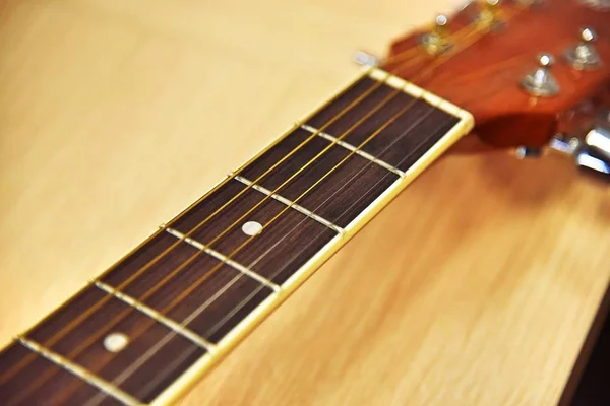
<question>how far is it the tuning peg seen at x=542, y=78 to the spot at x=538, y=201</question>
<answer>2.4 inches</answer>
<question>Depth-wise, how much farther is the spot at x=130, y=140 than the spot at x=550, y=342?</question>
<answer>3.0 inches</answer>
<question>Tell me how far it is between the spot at x=284, y=99 and the spot at x=130, y=140.</question>
<answer>3.1 inches</answer>
<question>For this image, determine the depth of the tuning peg seen at x=542, y=78.</question>
<answer>19.0 inches</answer>
<question>Depth of the spot at x=284, y=99 from the viewer?</question>
<answer>22.2 inches</answer>
<question>I need to know if the spot at x=538, y=201 is closer than 40 inches to the camera.</question>
<answer>yes</answer>
